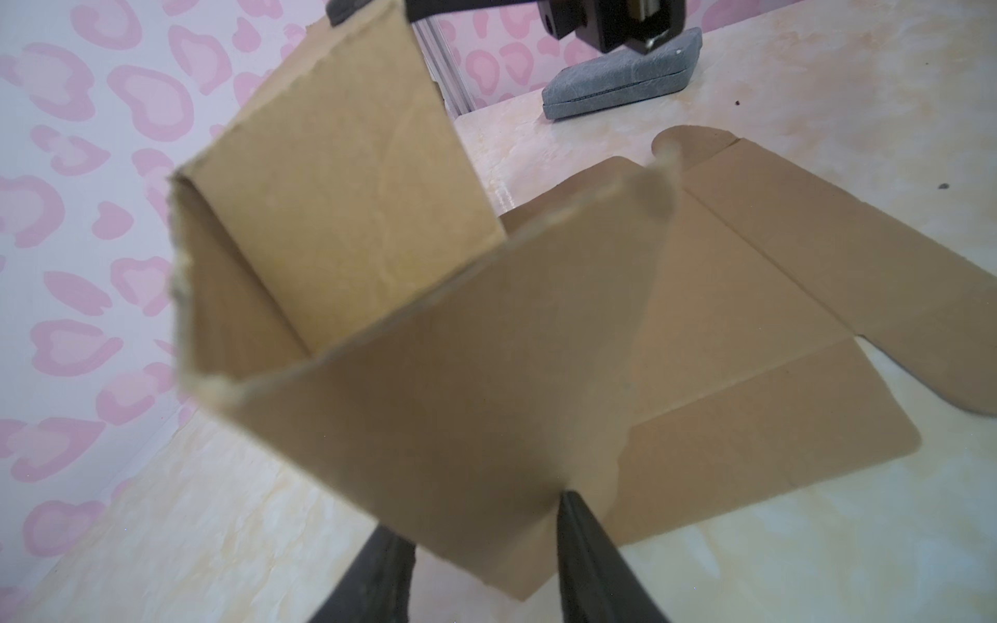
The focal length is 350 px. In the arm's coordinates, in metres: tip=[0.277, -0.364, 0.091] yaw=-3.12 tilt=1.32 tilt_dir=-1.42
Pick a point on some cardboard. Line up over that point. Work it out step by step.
Cardboard: pixel (714, 342)
Spot straight below the gripper: (574, 583)
Offset right in the image ≈ 0.092 m
Offset up in the image ≈ 0.083 m
Image right, in the arm's axes = (cos(yaw), sin(yaw)) = (cos(-3.12), sin(-3.12)) = (-1.000, -0.022)
Image up, in the arm's axes = (-sin(yaw), cos(yaw)) = (0.022, -1.000)
Move = offset right × image right + offset up × image up = 0.092 × (-1.000, -0.022) + 0.083 × (0.022, -1.000) = (-0.090, -0.085) m
New position = tip + move = (0.277, -0.364) + (-0.090, -0.085) = (0.187, -0.449) m
Distance to move = √((-0.090)² + (-0.085)²) = 0.124 m
Lined up already (within 0.02 m)? 0.124 ≥ 0.02, so no
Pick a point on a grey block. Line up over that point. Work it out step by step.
Grey block: pixel (618, 79)
Spot straight below the gripper: (574, 583)
Offset right in the image ≈ 0.140 m
Offset up in the image ≈ 0.387 m
Image right, in the arm's axes = (cos(yaw), sin(yaw)) = (cos(-3.12), sin(-3.12)) = (-1.000, -0.022)
Image up, in the arm's axes = (-sin(yaw), cos(yaw)) = (0.022, -1.000)
Move = offset right × image right + offset up × image up = 0.140 × (-1.000, -0.022) + 0.387 × (0.022, -1.000) = (-0.131, -0.390) m
New position = tip + move = (0.277, -0.364) + (-0.131, -0.390) = (0.146, -0.754) m
Distance to move = √((-0.131)² + (-0.390)²) = 0.411 m
Lined up already (within 0.02 m)? 0.411 ≥ 0.02, so no
